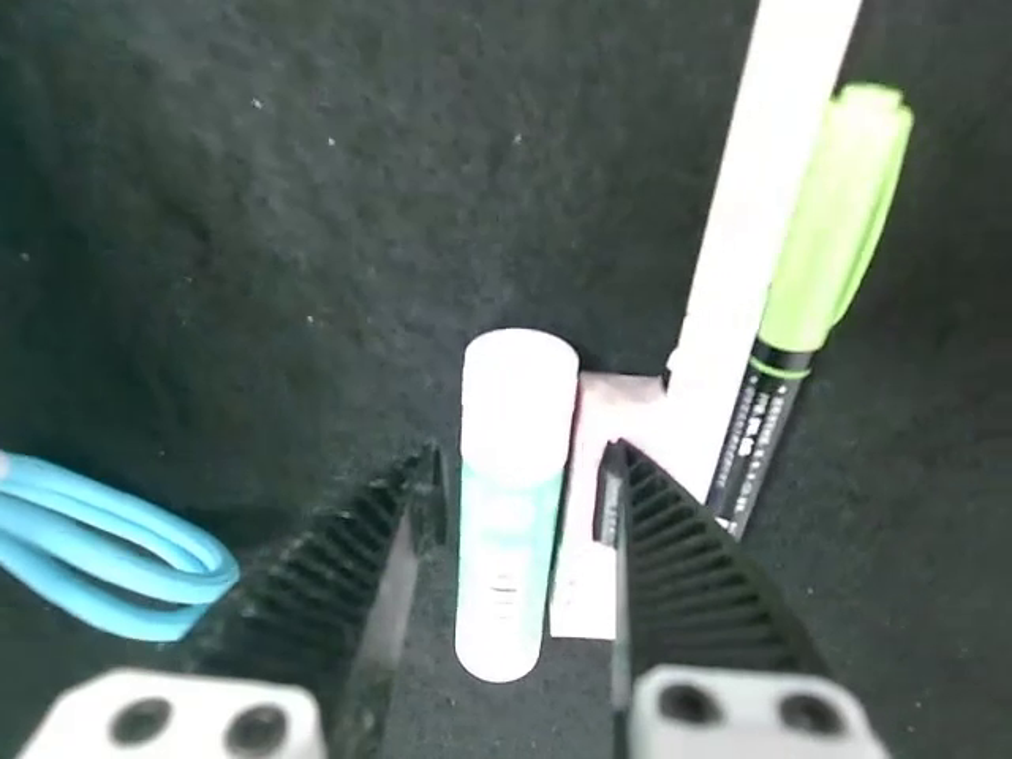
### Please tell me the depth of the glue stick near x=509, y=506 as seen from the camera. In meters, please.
That's 0.14 m.

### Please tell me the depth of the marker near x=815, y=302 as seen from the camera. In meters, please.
That's 0.12 m.

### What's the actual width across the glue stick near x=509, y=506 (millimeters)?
It's about 20 mm across.

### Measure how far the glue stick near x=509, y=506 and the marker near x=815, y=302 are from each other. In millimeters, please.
Roughly 65 mm.

